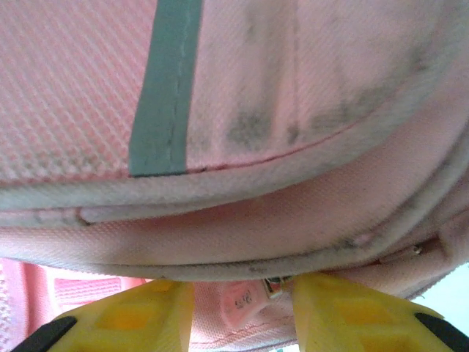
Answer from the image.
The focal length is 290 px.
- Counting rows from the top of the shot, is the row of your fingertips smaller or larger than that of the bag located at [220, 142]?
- larger
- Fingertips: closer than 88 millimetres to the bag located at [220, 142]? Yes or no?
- yes
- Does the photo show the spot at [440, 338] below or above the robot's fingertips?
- below
